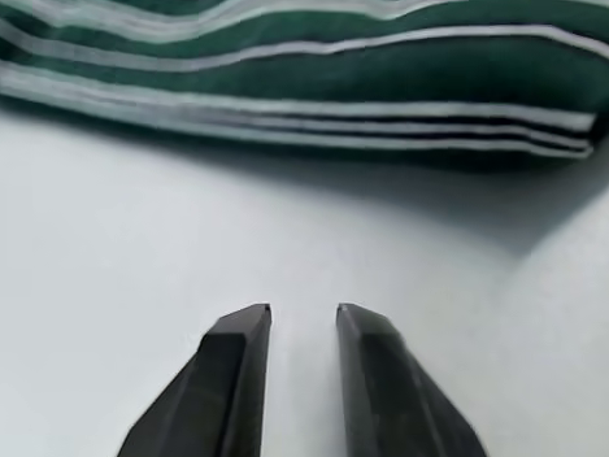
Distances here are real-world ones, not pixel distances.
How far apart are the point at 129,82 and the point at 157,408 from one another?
14.9 cm

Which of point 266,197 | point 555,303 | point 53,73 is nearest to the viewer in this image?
point 555,303

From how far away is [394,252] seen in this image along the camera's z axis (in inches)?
4.66

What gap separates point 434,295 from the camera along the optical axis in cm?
11.1

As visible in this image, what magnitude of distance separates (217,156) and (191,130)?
1.5 centimetres

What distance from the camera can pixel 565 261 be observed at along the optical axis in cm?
10.8

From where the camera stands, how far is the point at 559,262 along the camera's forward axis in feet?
0.355

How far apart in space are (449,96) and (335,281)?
5.9 centimetres

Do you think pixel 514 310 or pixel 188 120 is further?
pixel 188 120

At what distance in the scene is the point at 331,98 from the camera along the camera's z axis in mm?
127

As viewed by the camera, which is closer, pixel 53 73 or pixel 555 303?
pixel 555 303

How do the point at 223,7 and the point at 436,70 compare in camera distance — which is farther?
the point at 223,7

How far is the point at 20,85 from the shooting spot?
19.0 centimetres

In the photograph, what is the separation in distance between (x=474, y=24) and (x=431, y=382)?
0.315 ft

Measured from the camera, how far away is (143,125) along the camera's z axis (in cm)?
16.4

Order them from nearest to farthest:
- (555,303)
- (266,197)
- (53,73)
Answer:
(555,303) < (266,197) < (53,73)

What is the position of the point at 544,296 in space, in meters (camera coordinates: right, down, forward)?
(0.064, 0.018, 0.105)

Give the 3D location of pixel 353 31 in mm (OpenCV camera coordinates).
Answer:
(15, -61, 133)

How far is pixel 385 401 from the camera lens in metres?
0.061

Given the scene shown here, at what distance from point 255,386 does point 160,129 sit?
0.124m

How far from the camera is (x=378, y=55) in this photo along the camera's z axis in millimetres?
121

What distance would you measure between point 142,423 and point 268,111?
0.348 ft

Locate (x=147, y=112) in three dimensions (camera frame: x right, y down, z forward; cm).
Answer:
(-6.2, -4.5, 16.0)
